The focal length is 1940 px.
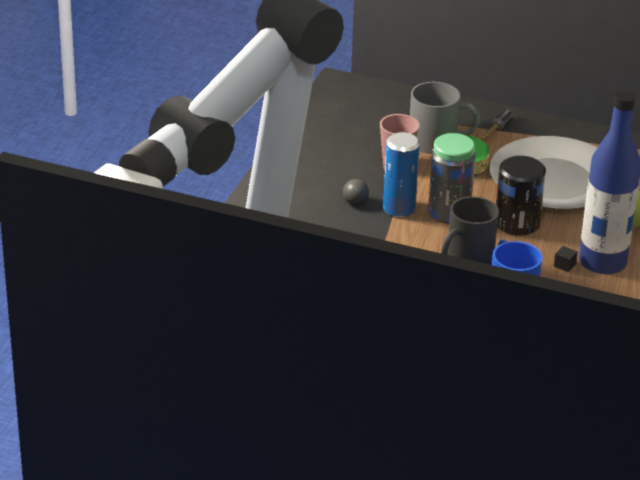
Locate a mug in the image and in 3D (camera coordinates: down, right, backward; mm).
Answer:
(438,112), at (-213, 198, -3239)

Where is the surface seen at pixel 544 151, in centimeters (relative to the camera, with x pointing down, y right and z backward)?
(-15.0, 38.1, -328.6)

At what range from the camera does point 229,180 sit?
4.303m

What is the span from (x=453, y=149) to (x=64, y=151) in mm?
1546

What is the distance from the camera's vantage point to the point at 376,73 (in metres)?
3.715

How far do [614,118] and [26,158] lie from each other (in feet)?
3.173

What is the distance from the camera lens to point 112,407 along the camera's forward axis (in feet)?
8.209

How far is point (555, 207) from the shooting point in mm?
3133

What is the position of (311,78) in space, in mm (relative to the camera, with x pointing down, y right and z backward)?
(-220, -12, -2640)

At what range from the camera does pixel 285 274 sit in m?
2.277

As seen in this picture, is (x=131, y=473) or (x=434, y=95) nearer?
(x=131, y=473)

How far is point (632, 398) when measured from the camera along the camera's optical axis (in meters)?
2.197

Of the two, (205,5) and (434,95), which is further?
(205,5)

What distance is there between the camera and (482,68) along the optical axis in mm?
3625

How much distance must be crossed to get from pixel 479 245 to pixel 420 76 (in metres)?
0.792

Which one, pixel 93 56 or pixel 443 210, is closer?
pixel 443 210

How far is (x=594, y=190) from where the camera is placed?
9.672 ft

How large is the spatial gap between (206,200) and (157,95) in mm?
2342
